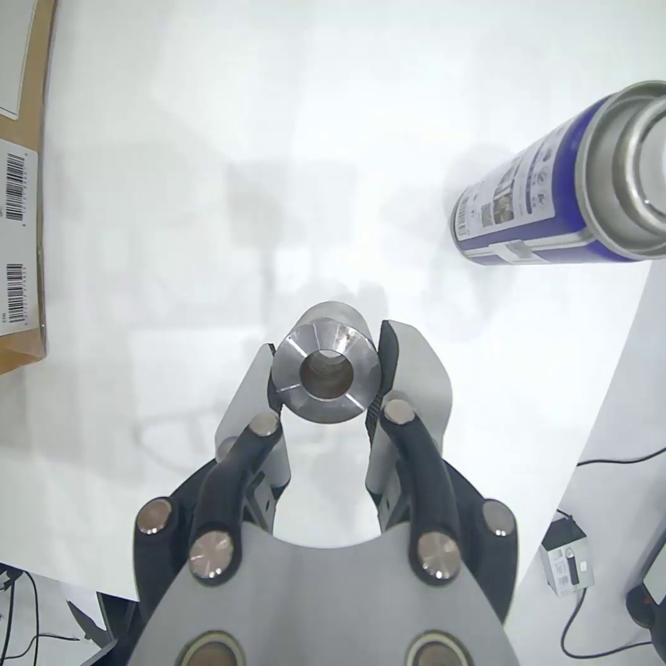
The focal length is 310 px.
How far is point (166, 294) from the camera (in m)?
0.176
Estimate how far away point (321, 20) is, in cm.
14.1
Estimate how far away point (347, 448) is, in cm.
19.5
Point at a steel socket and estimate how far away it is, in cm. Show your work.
Location: (327, 379)
Edge pixels: (289, 333), (372, 399)
Apparent size = √((372 - 289)² + (399 - 333)²) = 106 px
Actual size ≈ 3.5 cm
Depth = focal length × actual size / apparent size = 310 × 3.5 / 106 = 10.2 cm
